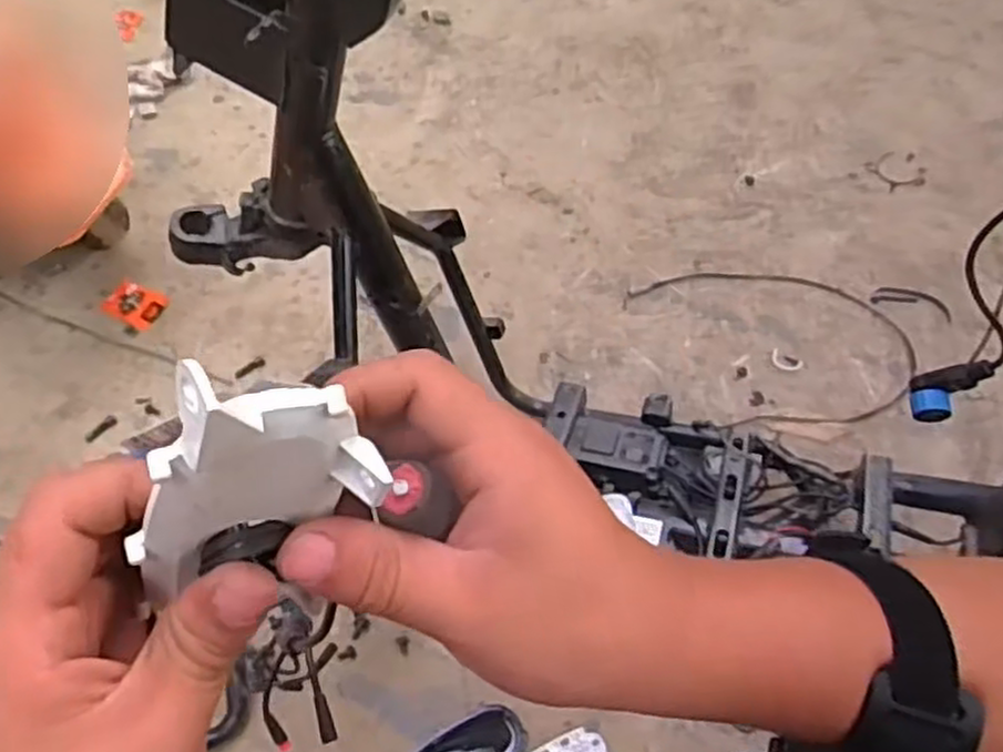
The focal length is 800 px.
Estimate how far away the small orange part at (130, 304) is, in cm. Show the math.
Edges: (115, 289), (157, 320)
Real span ≈ 6.5 cm
Span in the image = √((157 - 115)² + (320 - 289)²) = 52 px
Depth = focal length · real span / span in the image = 800 · 6.5 / 52 = 100.0 cm
